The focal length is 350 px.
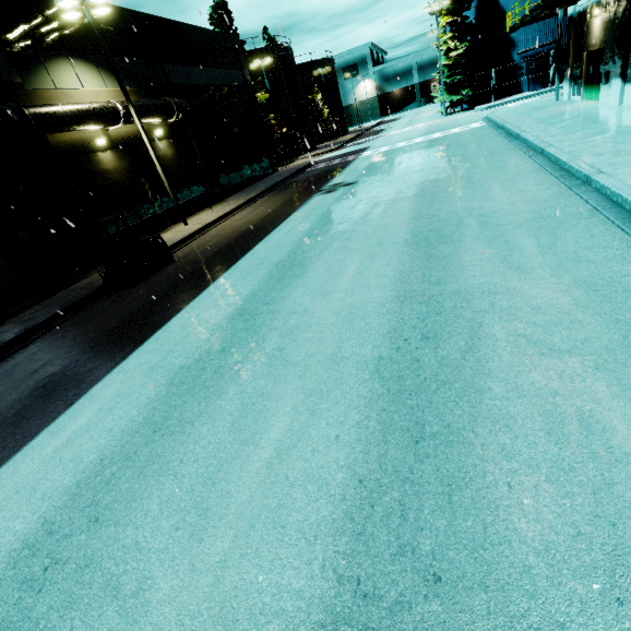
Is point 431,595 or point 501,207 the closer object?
point 431,595

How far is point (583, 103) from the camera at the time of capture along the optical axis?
19532mm

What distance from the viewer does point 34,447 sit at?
5.71m

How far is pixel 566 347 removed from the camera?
4.29 m

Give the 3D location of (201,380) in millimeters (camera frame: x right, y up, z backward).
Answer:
(-1945, -1114, -6027)

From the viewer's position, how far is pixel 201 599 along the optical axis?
9.79ft

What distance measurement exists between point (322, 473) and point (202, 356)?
388 centimetres

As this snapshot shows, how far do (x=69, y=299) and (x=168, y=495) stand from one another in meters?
11.2

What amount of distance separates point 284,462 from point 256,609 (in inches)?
54.8

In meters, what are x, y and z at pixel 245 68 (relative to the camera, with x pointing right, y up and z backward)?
(-6.11, 21.61, -31.18)

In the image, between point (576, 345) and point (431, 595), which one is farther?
point (576, 345)

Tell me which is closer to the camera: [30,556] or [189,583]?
[189,583]

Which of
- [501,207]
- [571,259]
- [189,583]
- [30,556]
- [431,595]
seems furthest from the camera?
[501,207]

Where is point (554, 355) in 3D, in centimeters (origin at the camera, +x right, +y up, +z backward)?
(296, -50, -423)

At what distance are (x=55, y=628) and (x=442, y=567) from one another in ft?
11.3

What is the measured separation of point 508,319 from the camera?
5.10m

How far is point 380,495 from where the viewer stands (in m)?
3.33

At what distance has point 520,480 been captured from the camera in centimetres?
306

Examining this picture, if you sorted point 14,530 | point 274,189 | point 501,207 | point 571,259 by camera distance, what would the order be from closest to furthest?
point 14,530
point 571,259
point 501,207
point 274,189

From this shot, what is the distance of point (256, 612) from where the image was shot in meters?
2.78

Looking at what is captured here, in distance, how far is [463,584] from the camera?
2.54 meters

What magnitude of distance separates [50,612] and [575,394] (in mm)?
5614

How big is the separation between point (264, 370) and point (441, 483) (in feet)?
10.8
